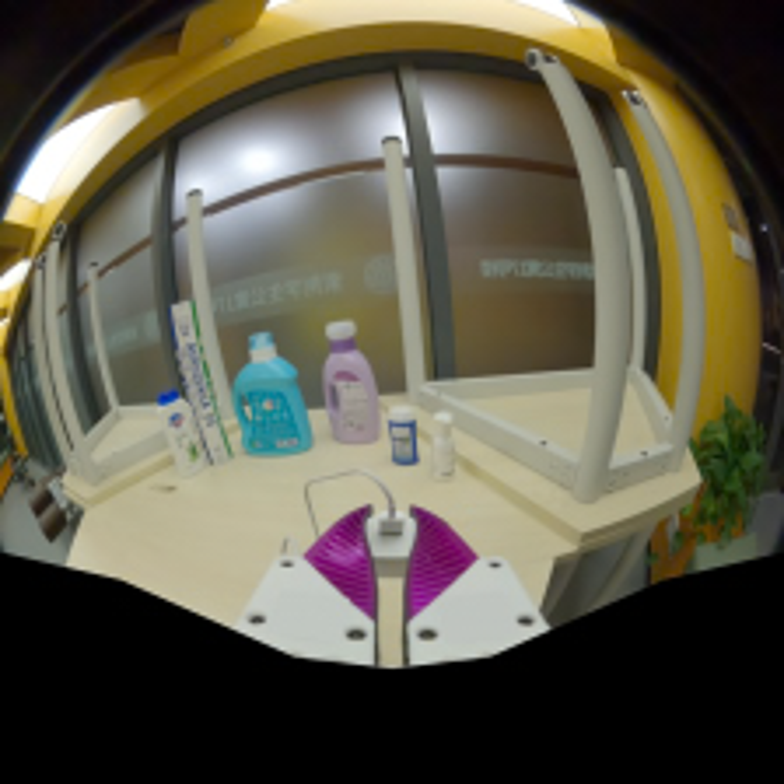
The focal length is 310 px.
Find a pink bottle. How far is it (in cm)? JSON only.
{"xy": [351, 383], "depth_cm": 64.7}
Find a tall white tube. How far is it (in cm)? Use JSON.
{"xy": [194, 365], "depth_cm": 56.7}
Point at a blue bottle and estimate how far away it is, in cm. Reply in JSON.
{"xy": [267, 404], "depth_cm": 63.6}
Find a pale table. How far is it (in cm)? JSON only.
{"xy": [526, 484], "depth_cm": 44.8}
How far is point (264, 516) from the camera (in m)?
0.473
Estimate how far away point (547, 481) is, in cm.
44.5
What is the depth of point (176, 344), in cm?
53.9
